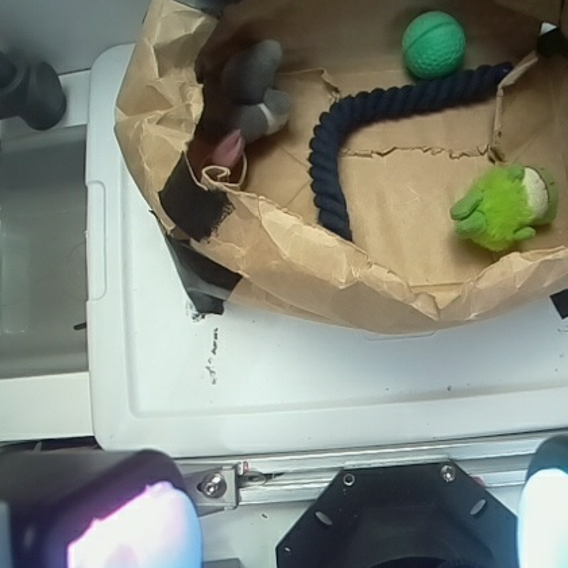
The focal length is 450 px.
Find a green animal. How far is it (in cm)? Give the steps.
Pixel: (506, 208)
Endpoints: (472, 242), (542, 172)
Span in the image = √((542 − 472)² + (242 − 172)²) = 99 px
Physical span ≈ 5.9 cm
Depth = focal length × physical span / span in the image = 450 × 5.9 / 99 = 26.8 cm
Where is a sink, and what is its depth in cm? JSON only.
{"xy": [3, 259], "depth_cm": 33.1}
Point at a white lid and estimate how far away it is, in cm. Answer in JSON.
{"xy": [405, 374], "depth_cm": 28.3}
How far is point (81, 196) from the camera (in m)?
0.329
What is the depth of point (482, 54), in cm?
30.1
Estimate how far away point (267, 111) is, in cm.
27.6
